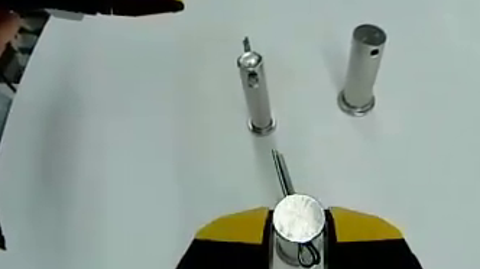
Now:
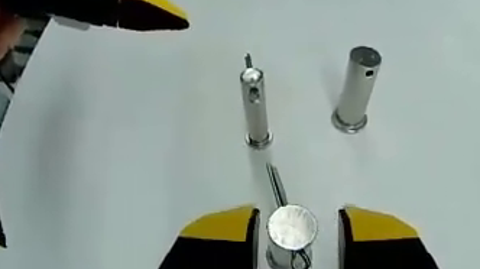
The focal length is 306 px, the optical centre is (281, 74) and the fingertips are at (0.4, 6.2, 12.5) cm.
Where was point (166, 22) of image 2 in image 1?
[161, 5]
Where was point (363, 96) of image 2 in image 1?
[369, 76]
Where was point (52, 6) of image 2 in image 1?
[45, 0]
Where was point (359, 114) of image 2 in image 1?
[366, 96]
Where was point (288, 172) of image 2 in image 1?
[294, 159]
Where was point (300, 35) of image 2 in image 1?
[301, 16]
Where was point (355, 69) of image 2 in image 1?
[359, 49]
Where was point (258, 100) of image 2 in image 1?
[257, 84]
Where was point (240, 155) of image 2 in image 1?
[243, 142]
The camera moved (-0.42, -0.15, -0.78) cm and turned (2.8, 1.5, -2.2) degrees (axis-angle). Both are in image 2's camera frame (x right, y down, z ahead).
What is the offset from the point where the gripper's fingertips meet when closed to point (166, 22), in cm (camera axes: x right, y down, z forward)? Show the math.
In image 1: (161, 5)
Lens distortion: too large to triangulate
Depth ≈ 17.9 cm
Right of the camera ≈ -7.2 cm
Down from the camera ≈ -3.2 cm
From the fingertips = (right, down, depth) - fingertips = (-7.2, -3.2, 17.9) - (0.4, 6.2, 12.5) = (-7.6, -9.4, 5.4) cm
If I closed now, would that point be between the fingertips? no
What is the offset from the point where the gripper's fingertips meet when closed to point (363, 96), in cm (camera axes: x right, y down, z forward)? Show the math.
In image 1: (369, 76)
Lens distortion: small
Without the rotation = (369, 76) rotated by (-2.8, -1.5, 2.2) degrees = (360, 94)
Disparity in x = 360 - 363 = -3 px, too small to triangulate
Depth ≈ 19.5 cm
Right of the camera ≈ 5.4 cm
Down from the camera ≈ 1.4 cm
From the fingertips = (right, down, depth) - fingertips = (5.4, 1.4, 19.5) - (0.4, 6.2, 12.5) = (5.0, -4.8, 7.0) cm
If I closed now, would that point be between the fingertips? no
